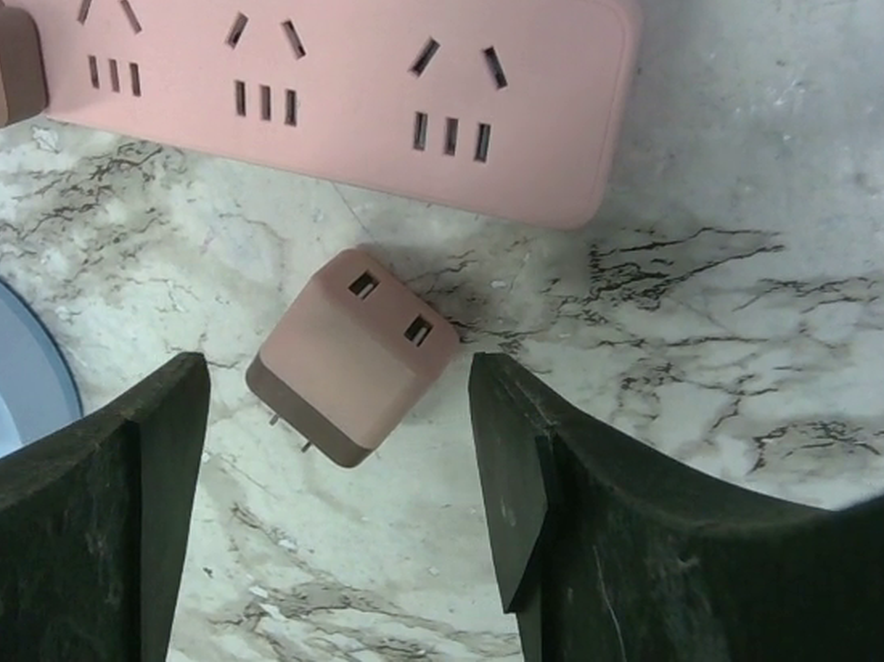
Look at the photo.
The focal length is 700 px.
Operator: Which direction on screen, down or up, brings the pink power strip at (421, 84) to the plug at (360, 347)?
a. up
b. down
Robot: b
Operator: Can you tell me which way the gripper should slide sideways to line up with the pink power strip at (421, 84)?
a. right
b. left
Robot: a
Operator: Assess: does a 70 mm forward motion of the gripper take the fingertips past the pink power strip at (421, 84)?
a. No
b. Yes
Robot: b
